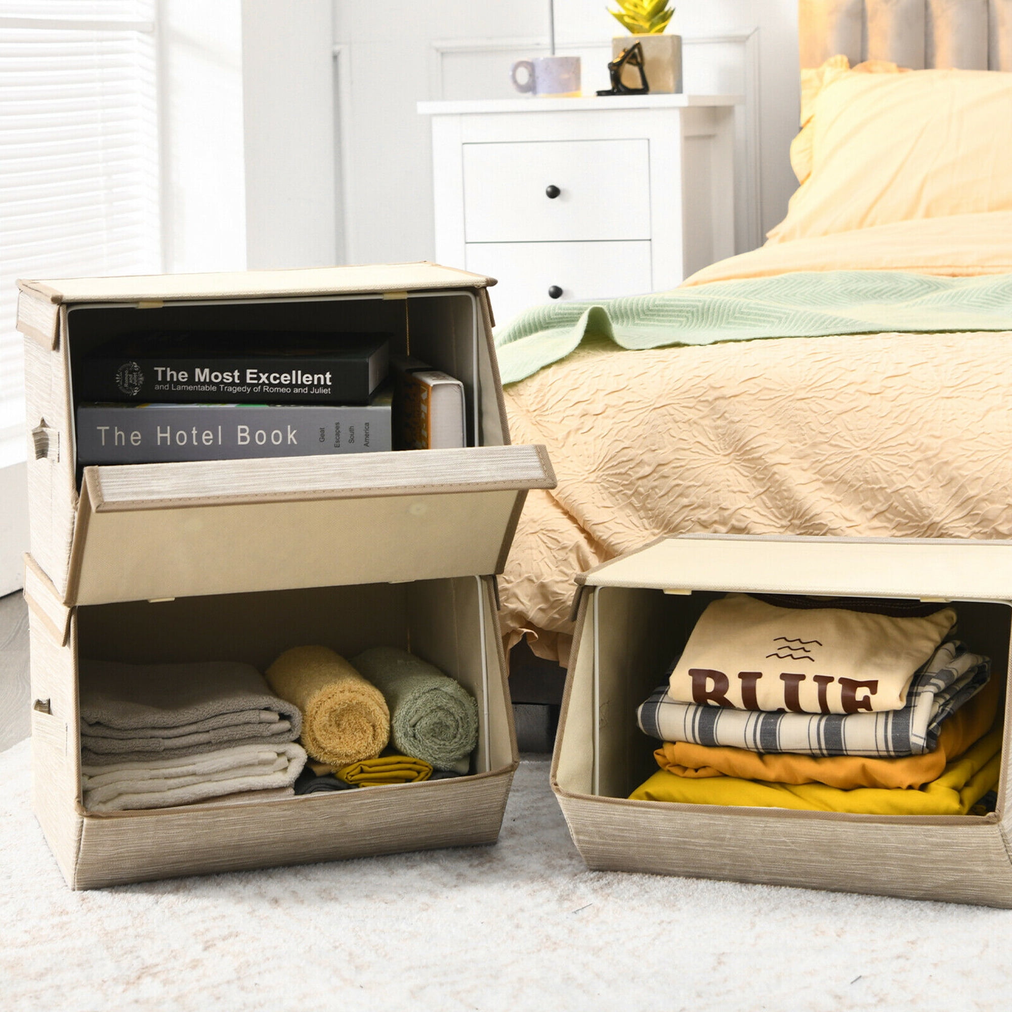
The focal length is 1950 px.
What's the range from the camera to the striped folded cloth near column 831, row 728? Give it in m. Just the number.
1.74
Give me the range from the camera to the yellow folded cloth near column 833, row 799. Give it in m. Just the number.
1.75
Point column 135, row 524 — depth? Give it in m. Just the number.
1.66
